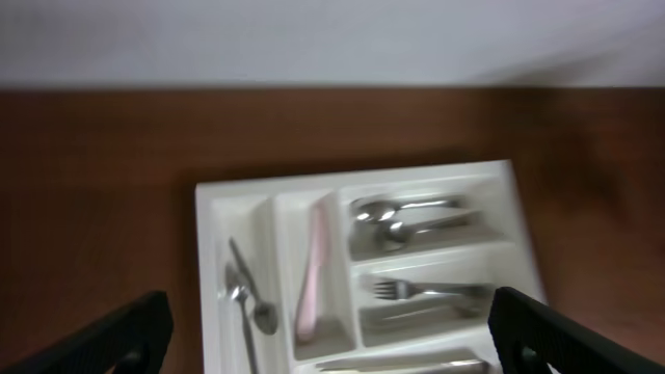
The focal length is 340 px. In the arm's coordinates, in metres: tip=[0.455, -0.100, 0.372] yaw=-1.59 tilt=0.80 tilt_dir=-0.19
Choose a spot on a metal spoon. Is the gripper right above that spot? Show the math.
Metal spoon: at (375, 212)
Going straight down, the gripper lands at: (281, 303)
Error right in the image ≈ 0.132 m
Error up in the image ≈ 0.130 m
Image right, in the arm's axes = (cos(yaw), sin(yaw)) = (cos(-1.59), sin(-1.59)) = (-0.019, -1.000)
Image up, in the arm's axes = (-sin(yaw), cos(yaw)) = (1.000, -0.019)
Move = error right * image right + error up * image up = 0.132 * (-0.019, -1.000) + 0.130 * (1.000, -0.019) = (0.127, -0.134) m
Goal = tip + move = (0.455, -0.100) + (0.127, -0.134) = (0.582, -0.234) m
Length of the move = sqrt(0.127^2 + (-0.134)^2) = 0.185 m
Lined up (within 0.02 m)? 0.185 >= 0.02, so no
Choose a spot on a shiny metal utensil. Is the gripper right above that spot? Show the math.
Shiny metal utensil: at (266, 322)
Going straight down, the gripper lands at: (281, 303)
Error right in the image ≈ -0.017 m
Error up in the image ≈ -0.024 m
Image right, in the arm's axes = (cos(yaw), sin(yaw)) = (cos(-1.59), sin(-1.59)) = (-0.019, -1.000)
Image up, in the arm's axes = (-sin(yaw), cos(yaw)) = (1.000, -0.019)
Move = error right * image right + error up * image up = -0.017 * (-0.019, -1.000) + (-0.024) * (1.000, -0.019) = (-0.024, 0.017) m
Goal = tip + move = (0.455, -0.100) + (-0.024, 0.017) = (0.431, -0.083) m
Length of the move = sqrt((-0.024)^2 + 0.017^2) = 0.029 m
Lined up (within 0.02 m)? 0.029 >= 0.02, so no
